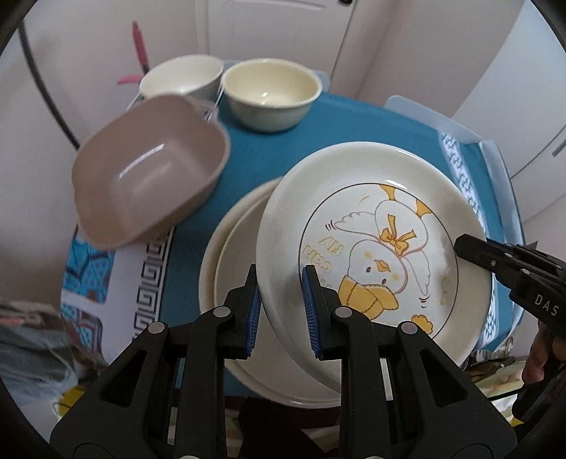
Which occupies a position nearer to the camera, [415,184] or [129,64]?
[415,184]

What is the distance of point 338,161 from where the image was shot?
15.0 cm

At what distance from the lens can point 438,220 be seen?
15.6 centimetres

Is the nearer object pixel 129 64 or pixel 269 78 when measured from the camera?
pixel 269 78

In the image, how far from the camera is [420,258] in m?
0.152

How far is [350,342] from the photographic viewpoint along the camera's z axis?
5.9 centimetres

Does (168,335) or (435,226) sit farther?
(435,226)

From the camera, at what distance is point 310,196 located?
0.149 m

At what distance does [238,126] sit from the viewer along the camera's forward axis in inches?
10.71

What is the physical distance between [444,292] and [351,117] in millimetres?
274

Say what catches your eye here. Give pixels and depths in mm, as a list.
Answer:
- yellow duck drawing [375,244]: 152 mm
- taupe square bowl [149,170]: 233 mm

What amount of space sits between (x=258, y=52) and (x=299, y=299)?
1330mm

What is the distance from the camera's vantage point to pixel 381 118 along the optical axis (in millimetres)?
307

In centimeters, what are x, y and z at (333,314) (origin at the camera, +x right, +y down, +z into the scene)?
(1.9, 3.5, 7.3)

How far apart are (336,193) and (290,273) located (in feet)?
0.224

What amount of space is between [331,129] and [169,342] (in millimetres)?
302

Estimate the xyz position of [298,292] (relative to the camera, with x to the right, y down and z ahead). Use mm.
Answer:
(10, 45, 131)

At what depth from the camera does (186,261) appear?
7.79 inches
